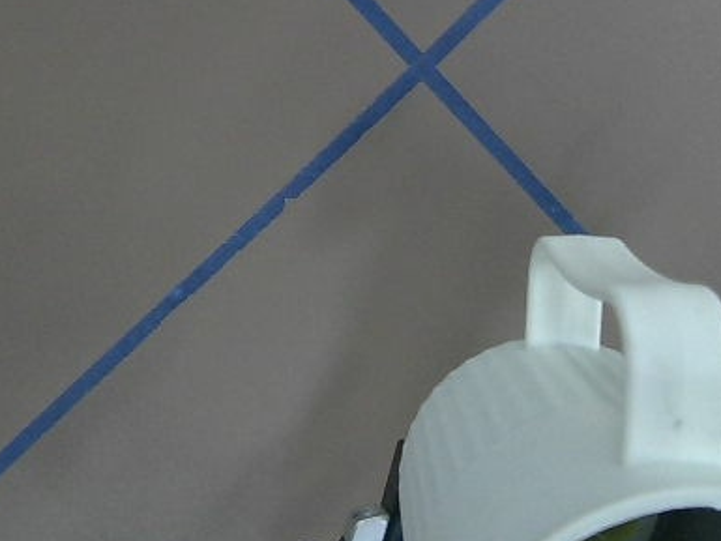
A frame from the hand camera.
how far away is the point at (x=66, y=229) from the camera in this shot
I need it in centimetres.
It's about 48.0 centimetres away.
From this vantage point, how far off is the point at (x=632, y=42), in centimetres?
That's 45.8 centimetres.
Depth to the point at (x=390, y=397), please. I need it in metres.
It's roughly 0.515 metres from the lens.
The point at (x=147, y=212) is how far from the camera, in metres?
Roughly 0.478 metres.
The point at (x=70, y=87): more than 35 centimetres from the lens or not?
yes
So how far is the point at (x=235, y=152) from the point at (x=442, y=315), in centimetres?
They're about 14.9 centimetres apart.
